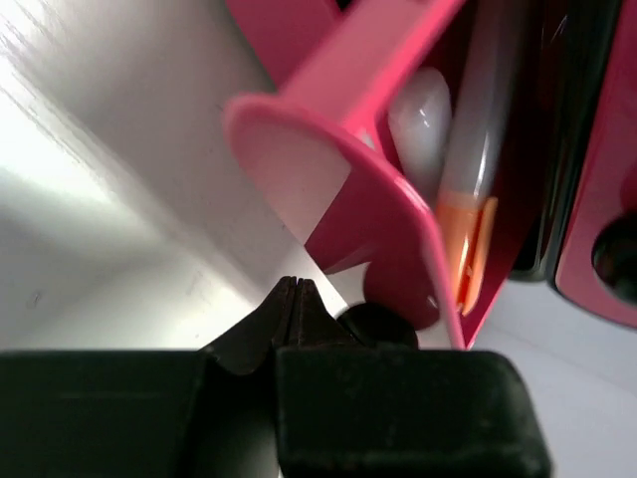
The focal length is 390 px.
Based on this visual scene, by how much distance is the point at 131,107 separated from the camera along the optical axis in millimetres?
137

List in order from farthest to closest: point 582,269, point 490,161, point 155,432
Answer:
point 582,269, point 490,161, point 155,432

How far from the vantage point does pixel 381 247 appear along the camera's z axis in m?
0.103

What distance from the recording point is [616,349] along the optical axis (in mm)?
636

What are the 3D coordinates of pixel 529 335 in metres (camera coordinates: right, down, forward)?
(0.446, 0.189, 0.793)

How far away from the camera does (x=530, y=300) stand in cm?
68.4

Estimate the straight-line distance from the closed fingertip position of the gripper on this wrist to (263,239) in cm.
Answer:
6.9

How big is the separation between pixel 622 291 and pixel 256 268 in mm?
159

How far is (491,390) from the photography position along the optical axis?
3.2 cm

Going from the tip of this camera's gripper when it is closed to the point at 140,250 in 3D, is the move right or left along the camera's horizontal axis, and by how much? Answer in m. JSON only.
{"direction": "left", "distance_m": 0.064}

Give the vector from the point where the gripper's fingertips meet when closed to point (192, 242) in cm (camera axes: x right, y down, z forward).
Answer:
(-4.8, -1.7, 2.8)

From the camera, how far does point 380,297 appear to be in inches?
5.26

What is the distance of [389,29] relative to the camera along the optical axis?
7.9cm

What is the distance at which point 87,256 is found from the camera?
143mm

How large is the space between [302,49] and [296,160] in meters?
0.067

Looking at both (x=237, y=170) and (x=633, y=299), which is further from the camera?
(x=237, y=170)

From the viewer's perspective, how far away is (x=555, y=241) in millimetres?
154

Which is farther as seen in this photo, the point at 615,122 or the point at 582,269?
the point at 582,269

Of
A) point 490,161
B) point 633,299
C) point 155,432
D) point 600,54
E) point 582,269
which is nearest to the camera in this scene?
point 155,432

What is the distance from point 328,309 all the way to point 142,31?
0.214 metres

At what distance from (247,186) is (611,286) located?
0.486ft

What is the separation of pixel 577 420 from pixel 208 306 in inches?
32.33

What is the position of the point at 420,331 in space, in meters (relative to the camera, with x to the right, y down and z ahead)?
(0.039, 0.032, 0.139)

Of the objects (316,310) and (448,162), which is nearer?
(316,310)

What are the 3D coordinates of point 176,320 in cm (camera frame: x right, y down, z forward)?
(-6.4, 3.7, 18.6)

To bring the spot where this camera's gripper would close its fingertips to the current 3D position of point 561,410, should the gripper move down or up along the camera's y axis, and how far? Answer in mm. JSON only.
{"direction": "down", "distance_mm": 305}

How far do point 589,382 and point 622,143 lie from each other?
850mm
